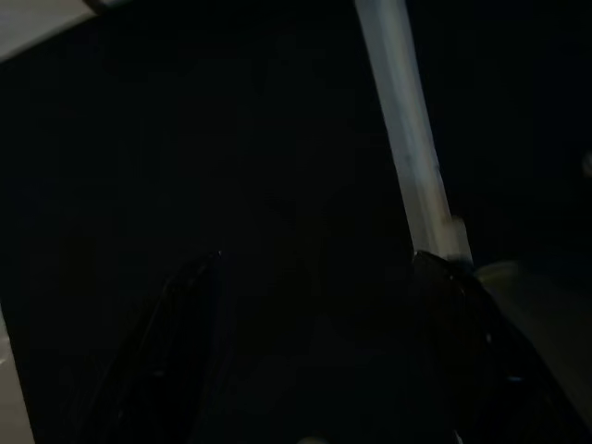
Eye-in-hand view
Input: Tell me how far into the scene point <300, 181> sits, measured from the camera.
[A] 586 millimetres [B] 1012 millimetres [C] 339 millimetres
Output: [A] 586 millimetres
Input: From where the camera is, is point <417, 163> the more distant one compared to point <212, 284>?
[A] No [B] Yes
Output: [B] Yes
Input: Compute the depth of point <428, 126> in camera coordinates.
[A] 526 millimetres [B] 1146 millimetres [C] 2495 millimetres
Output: [A] 526 millimetres
